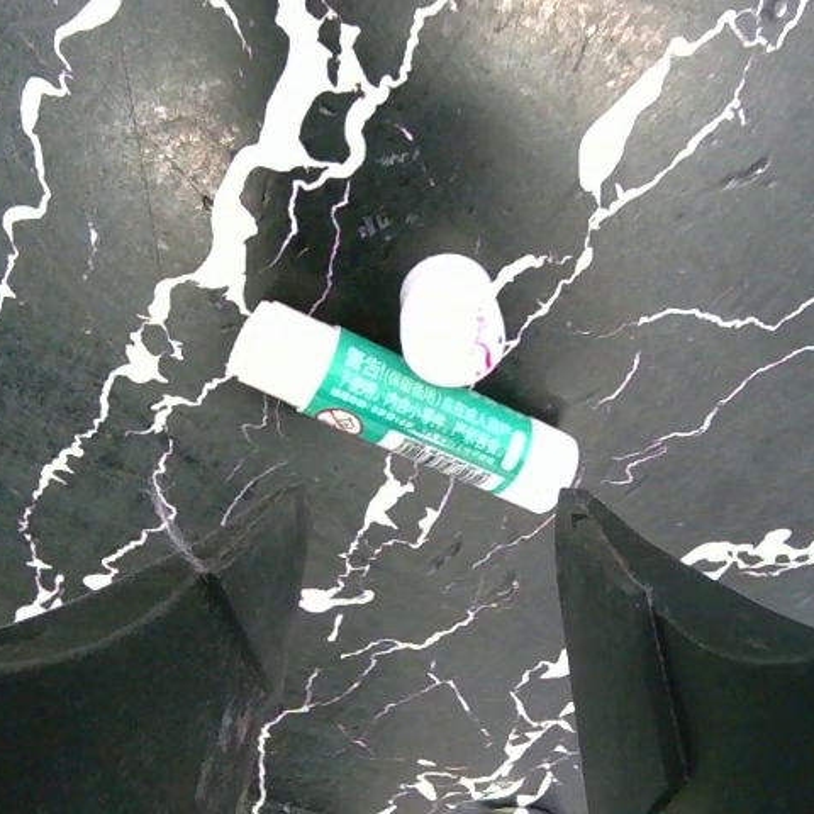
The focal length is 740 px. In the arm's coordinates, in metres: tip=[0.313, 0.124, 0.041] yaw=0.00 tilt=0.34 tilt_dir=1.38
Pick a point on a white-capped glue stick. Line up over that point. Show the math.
White-capped glue stick: pixel (302, 360)
Spot straight below the gripper: (425, 470)
Offset right in the image ≈ -0.023 m
Offset up in the image ≈ 0.028 m
Image right, in the arm's axes = (cos(yaw), sin(yaw)) = (cos(0.00), sin(0.00)) = (1.000, 0.000)
Image up, in the arm's axes = (-sin(yaw), cos(yaw)) = (0.000, 1.000)
Move = offset right * image right + offset up * image up = -0.023 * (1.000, 0.000) + 0.028 * (0.000, 1.000) = (-0.023, 0.028) m
Target = tip + move = (0.313, 0.124) + (-0.023, 0.028) = (0.290, 0.152) m
Length of the move = sqrt((-0.023)^2 + 0.028^2) = 0.036 m
Already lined up (within 0.02 m)? 0.036 >= 0.02, so no
